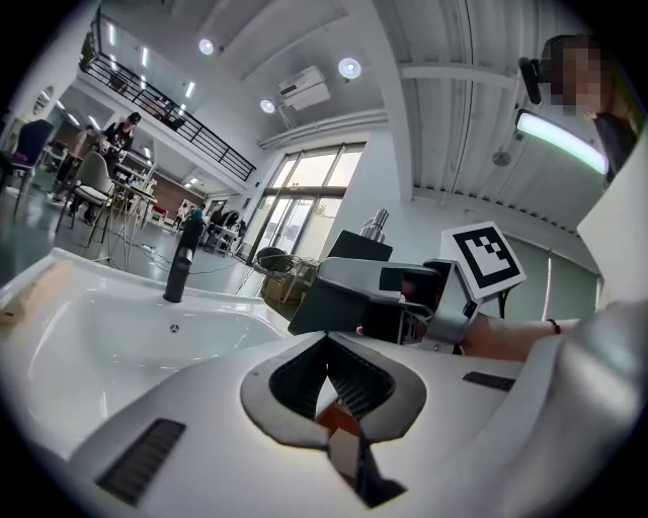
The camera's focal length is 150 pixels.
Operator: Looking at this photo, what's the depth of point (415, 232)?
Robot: Approximately 2.19 m
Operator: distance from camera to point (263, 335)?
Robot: Approximately 0.34 m
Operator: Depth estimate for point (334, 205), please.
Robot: Approximately 3.45 m
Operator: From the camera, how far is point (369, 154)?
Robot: Approximately 3.02 m
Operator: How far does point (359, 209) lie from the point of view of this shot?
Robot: Approximately 2.75 m
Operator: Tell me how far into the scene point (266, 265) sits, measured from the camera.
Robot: Approximately 1.46 m
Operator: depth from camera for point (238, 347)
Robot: Approximately 0.30 m
